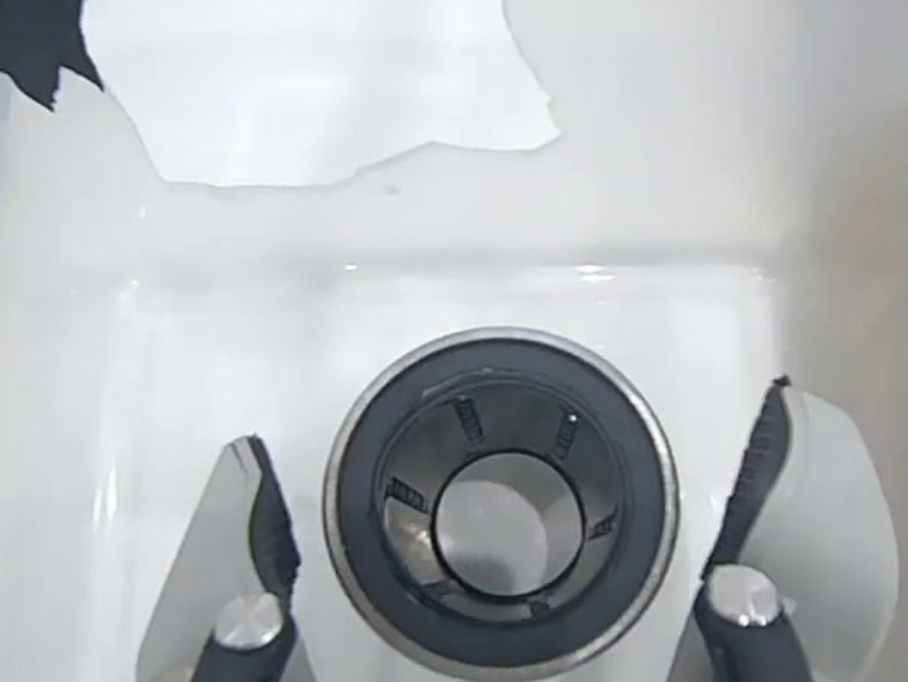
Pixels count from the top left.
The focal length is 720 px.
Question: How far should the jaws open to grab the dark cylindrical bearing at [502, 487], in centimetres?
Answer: roughly 5 cm

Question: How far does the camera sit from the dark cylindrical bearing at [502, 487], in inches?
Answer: roughly 7 in

